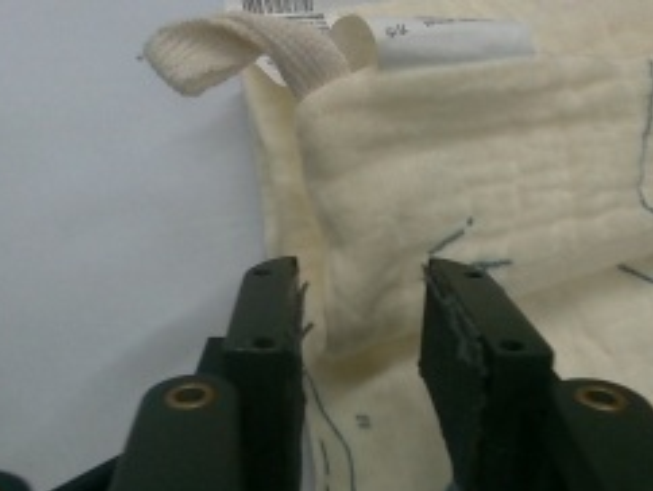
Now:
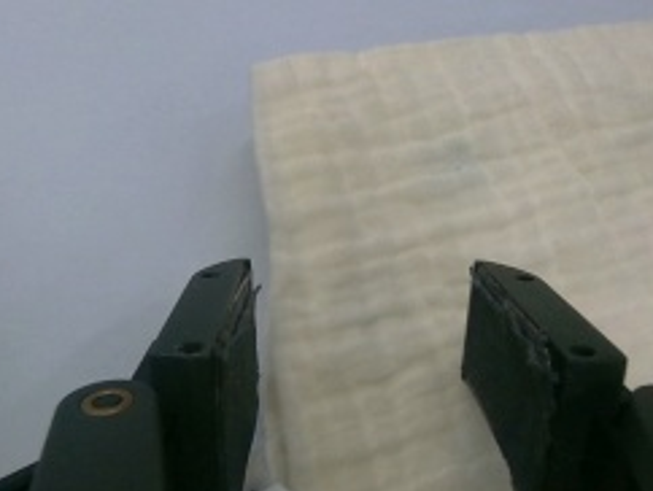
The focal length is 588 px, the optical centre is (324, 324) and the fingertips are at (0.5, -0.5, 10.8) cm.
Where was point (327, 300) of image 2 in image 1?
[299, 174]
